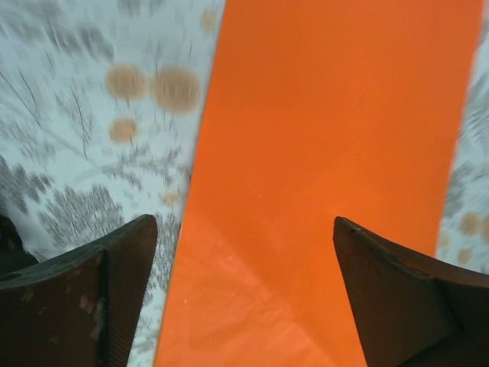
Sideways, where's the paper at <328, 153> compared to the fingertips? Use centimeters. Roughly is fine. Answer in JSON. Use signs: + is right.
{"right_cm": 8}
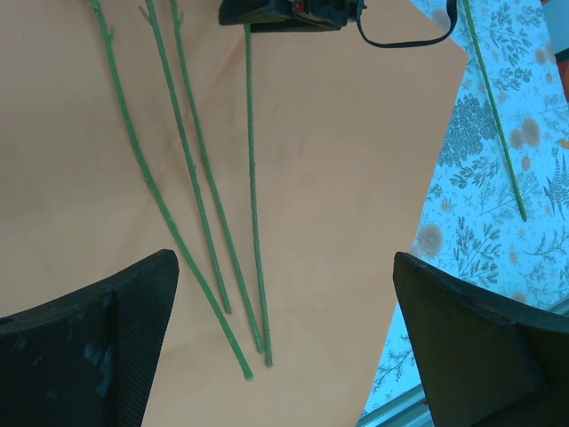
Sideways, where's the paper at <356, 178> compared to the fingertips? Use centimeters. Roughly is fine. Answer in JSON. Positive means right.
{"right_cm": 8}
